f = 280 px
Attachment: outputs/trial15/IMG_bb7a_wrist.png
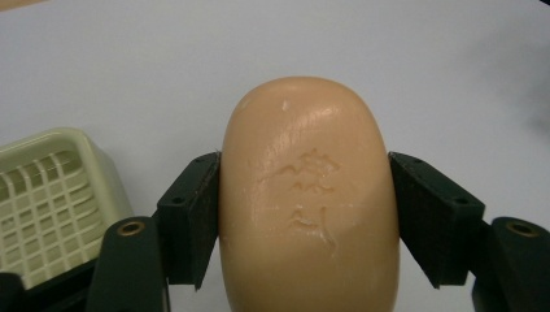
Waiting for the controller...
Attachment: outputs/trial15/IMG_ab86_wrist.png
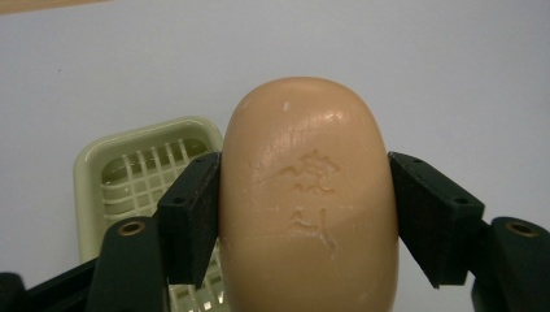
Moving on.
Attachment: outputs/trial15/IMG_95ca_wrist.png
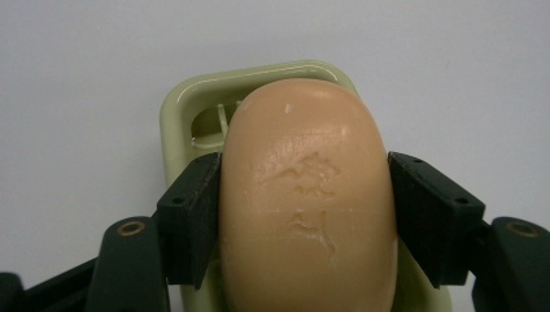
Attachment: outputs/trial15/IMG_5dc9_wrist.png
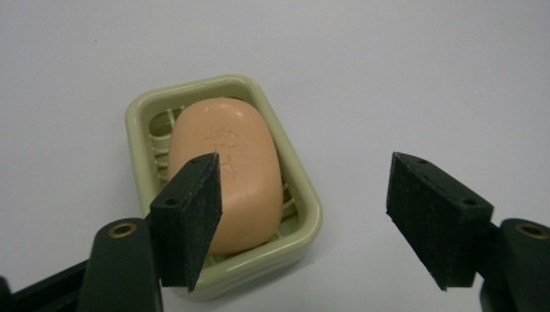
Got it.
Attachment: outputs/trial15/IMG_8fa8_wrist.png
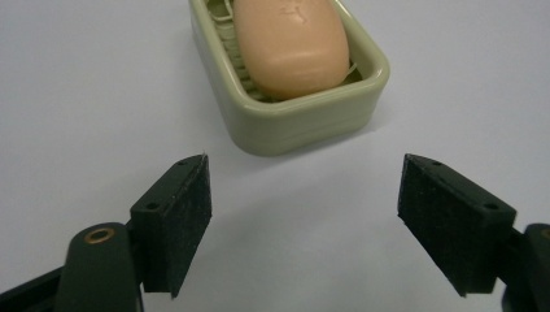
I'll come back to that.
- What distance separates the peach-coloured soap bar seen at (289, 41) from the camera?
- Around 13.0 cm.
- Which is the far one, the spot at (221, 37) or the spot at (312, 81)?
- The spot at (221, 37) is further away.
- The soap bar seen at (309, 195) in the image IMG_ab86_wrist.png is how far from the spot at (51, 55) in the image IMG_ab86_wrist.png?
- 27.3 cm
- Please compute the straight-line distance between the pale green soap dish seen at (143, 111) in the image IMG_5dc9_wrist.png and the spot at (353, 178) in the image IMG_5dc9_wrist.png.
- I'd say 14.0 cm.
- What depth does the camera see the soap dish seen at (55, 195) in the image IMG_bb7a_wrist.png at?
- Looks like 16.5 cm.
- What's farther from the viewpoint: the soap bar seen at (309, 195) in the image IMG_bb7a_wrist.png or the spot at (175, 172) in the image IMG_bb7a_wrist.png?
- The spot at (175, 172) in the image IMG_bb7a_wrist.png, I'd say.
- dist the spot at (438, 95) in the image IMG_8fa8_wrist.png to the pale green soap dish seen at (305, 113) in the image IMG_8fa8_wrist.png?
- Roughly 10.3 cm.
